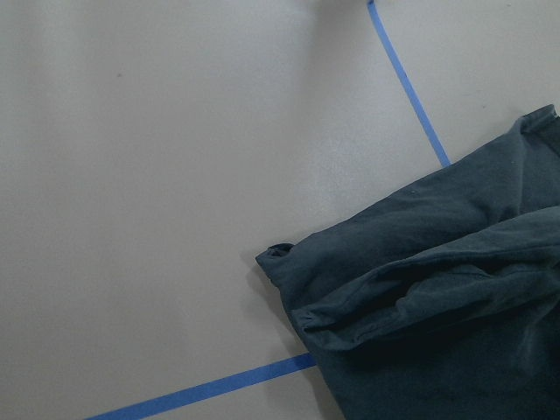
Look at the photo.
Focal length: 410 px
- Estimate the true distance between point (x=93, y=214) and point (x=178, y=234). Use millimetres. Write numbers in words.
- Sixty-eight millimetres.
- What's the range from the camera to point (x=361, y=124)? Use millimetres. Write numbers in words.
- Three hundred ninety-five millimetres.
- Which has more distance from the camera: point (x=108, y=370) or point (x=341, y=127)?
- Point (x=341, y=127).
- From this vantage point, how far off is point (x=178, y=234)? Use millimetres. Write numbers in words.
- Three hundred twenty-six millimetres.
